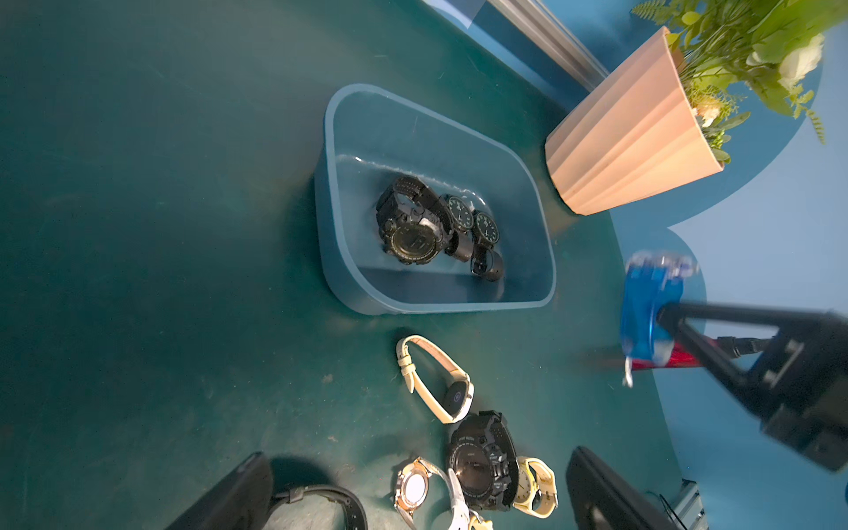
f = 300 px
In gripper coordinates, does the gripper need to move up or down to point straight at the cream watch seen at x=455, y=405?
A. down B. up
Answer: A
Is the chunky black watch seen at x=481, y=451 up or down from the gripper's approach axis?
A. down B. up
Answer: A
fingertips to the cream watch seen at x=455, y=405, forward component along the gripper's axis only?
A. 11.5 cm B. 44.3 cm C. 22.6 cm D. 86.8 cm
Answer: A
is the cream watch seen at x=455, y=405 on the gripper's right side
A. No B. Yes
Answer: B
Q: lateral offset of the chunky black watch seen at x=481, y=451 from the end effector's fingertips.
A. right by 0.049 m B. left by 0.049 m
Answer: A
